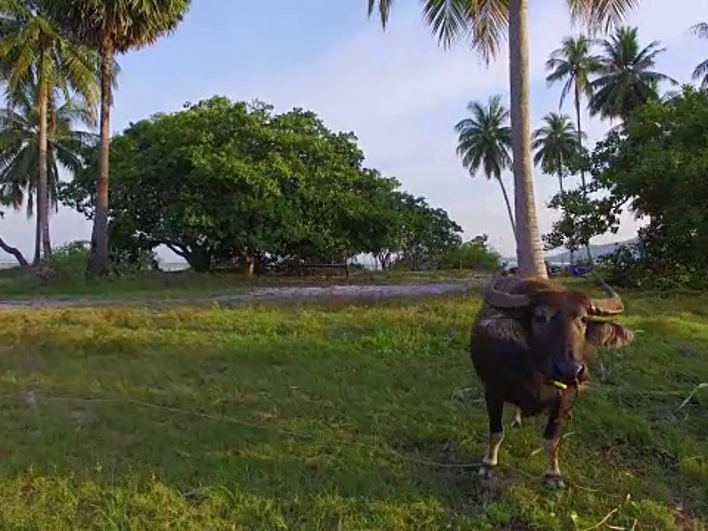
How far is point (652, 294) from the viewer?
1495cm

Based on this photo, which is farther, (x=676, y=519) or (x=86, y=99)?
(x=86, y=99)

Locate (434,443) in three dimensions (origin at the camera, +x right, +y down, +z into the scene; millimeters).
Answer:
(685, 1513, 5846)

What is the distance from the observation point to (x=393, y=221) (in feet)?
82.1

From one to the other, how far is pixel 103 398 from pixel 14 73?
2125 cm

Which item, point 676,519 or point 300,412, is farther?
point 300,412

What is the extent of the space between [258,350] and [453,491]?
3757mm

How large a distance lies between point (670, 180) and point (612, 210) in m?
2.21

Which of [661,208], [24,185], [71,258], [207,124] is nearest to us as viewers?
[661,208]

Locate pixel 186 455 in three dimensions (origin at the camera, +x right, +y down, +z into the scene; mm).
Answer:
(-1286, 1458, 5335)

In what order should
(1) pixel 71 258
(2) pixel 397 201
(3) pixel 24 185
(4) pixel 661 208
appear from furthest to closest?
(3) pixel 24 185 → (2) pixel 397 201 → (1) pixel 71 258 → (4) pixel 661 208

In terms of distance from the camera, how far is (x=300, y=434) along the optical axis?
579cm

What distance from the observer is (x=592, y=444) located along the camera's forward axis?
5.87 metres

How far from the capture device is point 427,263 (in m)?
37.8

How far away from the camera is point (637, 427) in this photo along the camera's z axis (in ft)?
20.1

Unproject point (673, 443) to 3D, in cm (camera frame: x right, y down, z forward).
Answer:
(278, 155, 593)

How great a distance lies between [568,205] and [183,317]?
10.4 m

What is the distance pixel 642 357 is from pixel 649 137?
33.6ft

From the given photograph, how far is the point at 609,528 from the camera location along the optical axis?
4629mm

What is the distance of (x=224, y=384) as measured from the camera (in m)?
6.98

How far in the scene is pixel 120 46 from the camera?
1848 cm

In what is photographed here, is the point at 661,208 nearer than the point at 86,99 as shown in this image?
Yes

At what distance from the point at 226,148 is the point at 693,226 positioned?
14011 mm
